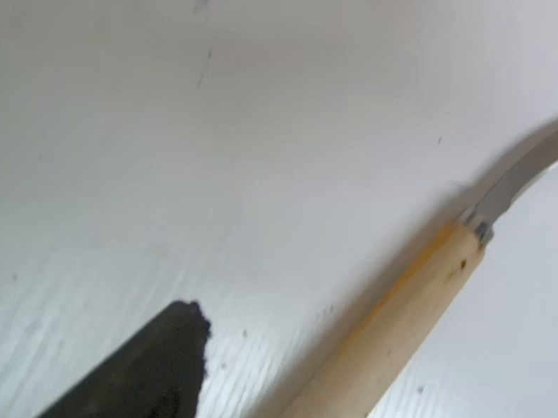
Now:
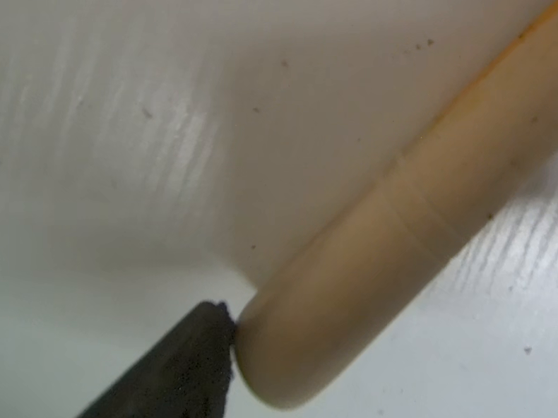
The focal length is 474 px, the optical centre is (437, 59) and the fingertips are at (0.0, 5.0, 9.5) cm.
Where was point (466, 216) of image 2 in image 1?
out of view
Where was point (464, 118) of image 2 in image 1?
[350, 356]
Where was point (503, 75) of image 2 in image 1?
[372, 328]
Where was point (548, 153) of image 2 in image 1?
[397, 373]
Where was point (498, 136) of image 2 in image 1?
[369, 365]
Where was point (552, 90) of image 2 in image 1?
[398, 334]
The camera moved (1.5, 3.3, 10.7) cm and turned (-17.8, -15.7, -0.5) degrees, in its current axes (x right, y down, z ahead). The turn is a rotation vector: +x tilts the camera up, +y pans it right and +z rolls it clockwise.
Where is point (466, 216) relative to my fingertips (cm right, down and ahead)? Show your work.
In image 1: out of view, so can't triangulate
Depth by eye ≈ 9.8 cm
Right of the camera ≈ 0.6 cm
Down from the camera ≈ 3.0 cm
Offset = (right, down, depth) - fingertips = (0.6, 3.0, 9.8) - (0.0, 5.0, 9.5) = (0.6, -2.0, 0.3) cm
Would closing now pinch that exact spot? maybe
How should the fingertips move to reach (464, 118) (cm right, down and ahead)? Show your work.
In image 1: (350, 356)
Lens distortion: small, but non-square pixels can throw off triangulation
Depth by eye ≈ 9.8 cm
Right of the camera = (x - centre x) × depth / focal length = (464 - 437) × 9.8 / 474 = 0.6 cm
Down from the camera = (y - centre y) × depth / focal length = (118 - 59) × 9.8 / 474 = 1.2 cm
Offset = (right, down, depth) - fingertips = (0.6, 1.2, 9.8) - (0.0, 5.0, 9.5) = (0.6, -3.8, 0.3) cm
Would closing now pinch that exact spot? no
